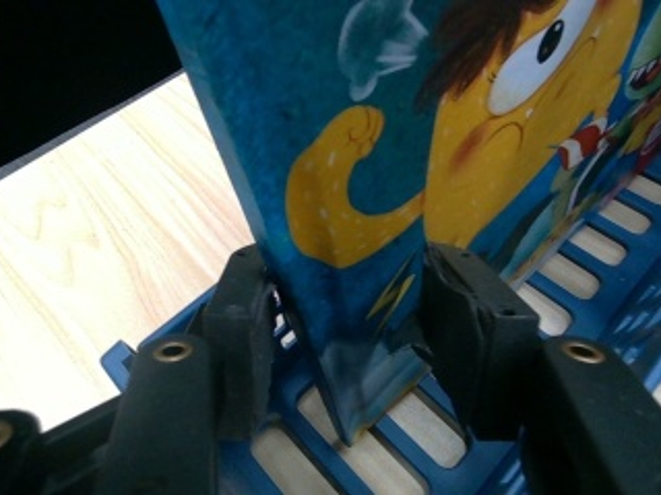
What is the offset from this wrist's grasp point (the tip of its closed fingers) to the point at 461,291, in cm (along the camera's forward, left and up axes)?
(-3.3, -2.0, -0.1)

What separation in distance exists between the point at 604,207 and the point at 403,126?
199mm

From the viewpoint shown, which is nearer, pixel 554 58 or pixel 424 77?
pixel 424 77

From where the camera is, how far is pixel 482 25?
6.6 cm

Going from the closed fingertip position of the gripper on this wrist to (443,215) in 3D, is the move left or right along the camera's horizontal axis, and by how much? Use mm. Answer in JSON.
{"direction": "right", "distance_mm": 19}

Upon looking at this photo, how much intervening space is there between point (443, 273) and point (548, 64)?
0.044 metres

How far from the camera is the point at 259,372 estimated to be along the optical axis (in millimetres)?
75

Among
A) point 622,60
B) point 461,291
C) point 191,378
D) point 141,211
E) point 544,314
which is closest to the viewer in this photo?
point 191,378

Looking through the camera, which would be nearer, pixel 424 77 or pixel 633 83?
pixel 424 77

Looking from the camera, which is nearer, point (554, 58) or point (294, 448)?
point (554, 58)

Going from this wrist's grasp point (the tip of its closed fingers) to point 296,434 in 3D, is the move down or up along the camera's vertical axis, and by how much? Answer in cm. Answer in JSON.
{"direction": "down", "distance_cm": 6.6}

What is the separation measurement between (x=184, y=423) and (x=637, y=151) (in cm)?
22.5

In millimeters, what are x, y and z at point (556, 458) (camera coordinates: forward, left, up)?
(63, -31, -29)

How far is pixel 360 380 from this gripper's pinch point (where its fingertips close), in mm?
31

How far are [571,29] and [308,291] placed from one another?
0.224 feet

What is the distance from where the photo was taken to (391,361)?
13.5 cm

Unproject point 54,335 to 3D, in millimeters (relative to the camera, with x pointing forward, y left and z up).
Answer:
(203, 129, -41)

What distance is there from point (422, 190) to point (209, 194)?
0.185 meters

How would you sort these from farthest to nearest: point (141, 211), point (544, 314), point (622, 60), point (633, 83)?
point (141, 211)
point (544, 314)
point (633, 83)
point (622, 60)

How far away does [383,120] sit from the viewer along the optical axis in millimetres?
64

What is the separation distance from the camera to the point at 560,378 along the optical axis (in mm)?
62

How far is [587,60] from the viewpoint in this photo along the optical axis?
9.7 centimetres

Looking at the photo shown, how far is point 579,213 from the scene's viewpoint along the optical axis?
0.657ft

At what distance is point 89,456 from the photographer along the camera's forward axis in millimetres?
59

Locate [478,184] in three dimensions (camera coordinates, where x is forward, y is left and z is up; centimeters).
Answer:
(9.5, -3.1, 1.3)

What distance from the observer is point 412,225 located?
0.086 meters
